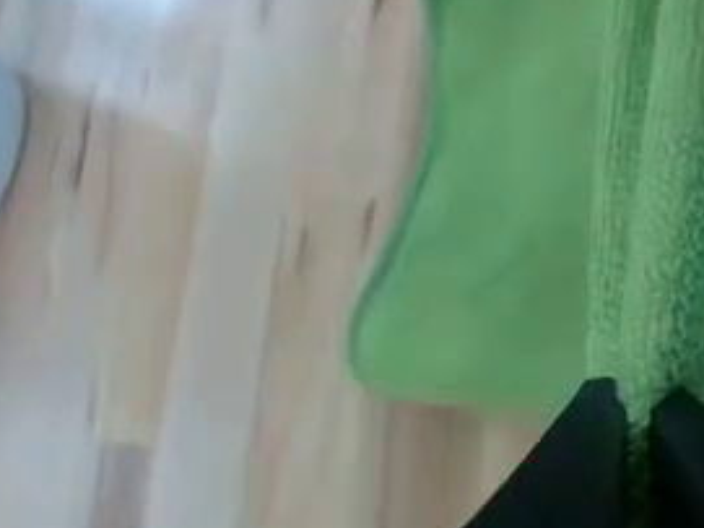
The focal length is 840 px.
Relative to the camera, the spot at pixel (84, 162) sits at a depth of 36.9 cm.
The camera's distance to the spot at pixel (118, 290) is greater than its distance to the spot at pixel (505, 118) by 10.5 cm.
As far as I can tell, the spot at pixel (318, 329) is 26.4 cm from the camera.
